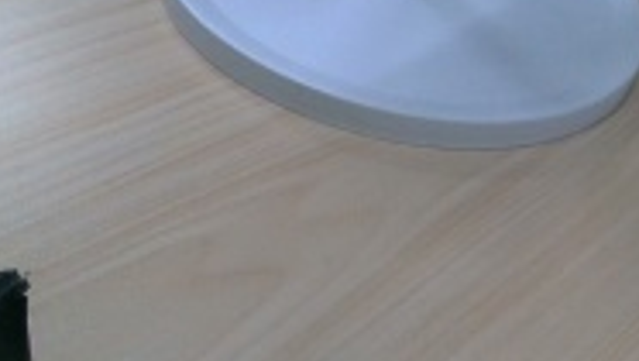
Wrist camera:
<question>How much more distant than the surface at [139, 252] is the surface at [475, 149]? Answer in inches.</question>
<answer>2.2 inches.</answer>
<question>How far would I have to move to get from the surface at [475, 149] to the surface at [22, 142] in a straight line? Answer in inches.</question>
<answer>5.9 inches.</answer>
<question>I'd like the distance from the camera to the surface at [441, 256]. Answer in inches.</question>
<answer>8.9 inches.</answer>
<question>Estimate how far from the lens the surface at [22, 142] is. Answer in inches.</question>
<answer>9.1 inches.</answer>
<question>Which is the far one, the surface at [204, 46] or the surface at [166, 183]?</question>
<answer>The surface at [204, 46].</answer>
<question>Tell me the distance from the viewpoint to the surface at [166, 118]. Answer in inches.</question>
<answer>9.8 inches.</answer>
